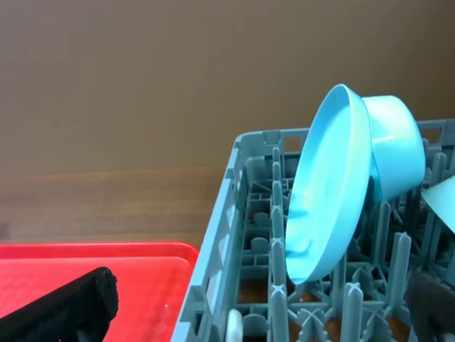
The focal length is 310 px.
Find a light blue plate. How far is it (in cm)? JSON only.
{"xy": [335, 164], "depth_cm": 33.2}
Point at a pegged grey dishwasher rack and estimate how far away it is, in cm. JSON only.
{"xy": [252, 288], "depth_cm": 33.4}
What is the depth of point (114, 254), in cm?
40.2
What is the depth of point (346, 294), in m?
0.22
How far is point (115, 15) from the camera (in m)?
0.54
